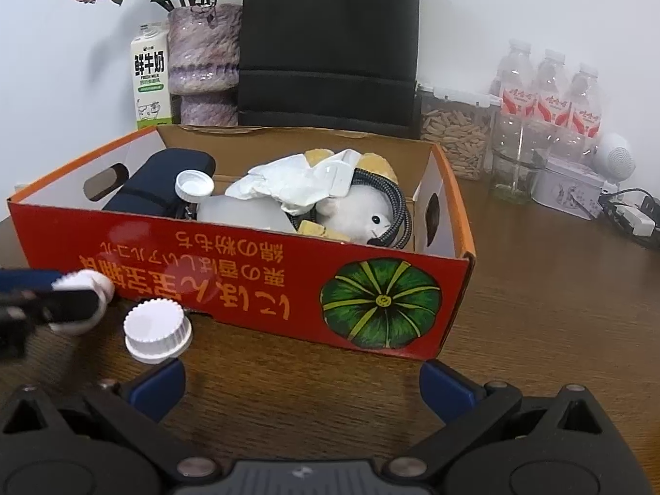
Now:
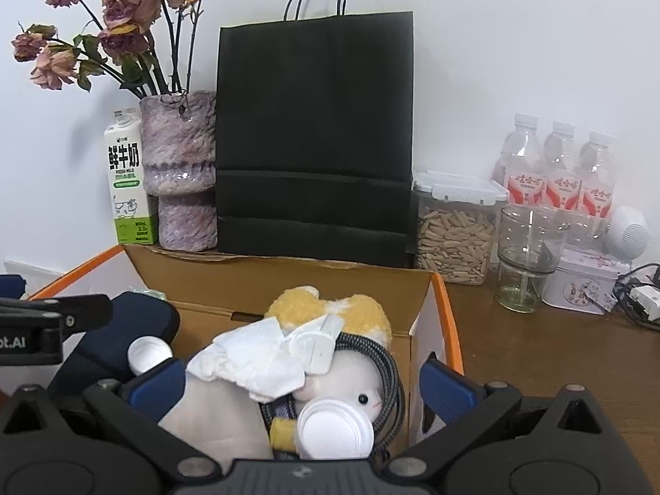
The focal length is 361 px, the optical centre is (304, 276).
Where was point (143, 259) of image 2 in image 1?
[173, 136]
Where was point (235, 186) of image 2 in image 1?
[257, 84]
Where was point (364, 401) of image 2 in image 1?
[376, 221]
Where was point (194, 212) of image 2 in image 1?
[216, 109]
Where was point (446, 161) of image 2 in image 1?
[448, 75]
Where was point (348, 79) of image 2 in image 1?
out of view
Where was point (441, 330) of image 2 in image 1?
[439, 175]
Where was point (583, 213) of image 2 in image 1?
[573, 131]
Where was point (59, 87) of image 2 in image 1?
[93, 0]
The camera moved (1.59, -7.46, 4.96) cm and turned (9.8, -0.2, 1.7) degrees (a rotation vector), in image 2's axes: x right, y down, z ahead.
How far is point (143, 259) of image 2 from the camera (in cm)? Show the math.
Match in image 1: (173, 136)
Lens distortion: too large to triangulate
Depth ≈ 36.6 cm
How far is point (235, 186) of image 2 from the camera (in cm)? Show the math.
Match in image 1: (257, 84)
Lens distortion: too large to triangulate
Depth ≈ 45.7 cm
